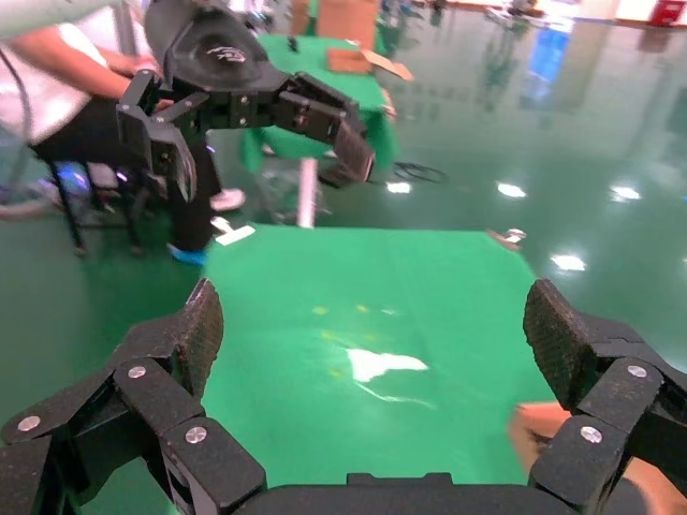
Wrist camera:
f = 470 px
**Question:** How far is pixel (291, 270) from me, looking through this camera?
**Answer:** Depth: 827mm.

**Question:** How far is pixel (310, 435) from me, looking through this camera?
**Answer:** Depth: 573mm.

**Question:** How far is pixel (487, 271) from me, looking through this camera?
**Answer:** Depth: 887mm.

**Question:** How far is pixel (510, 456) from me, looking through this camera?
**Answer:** Depth: 576mm.

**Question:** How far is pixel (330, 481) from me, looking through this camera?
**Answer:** Depth: 526mm.

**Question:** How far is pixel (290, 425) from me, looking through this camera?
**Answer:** Depth: 581mm.

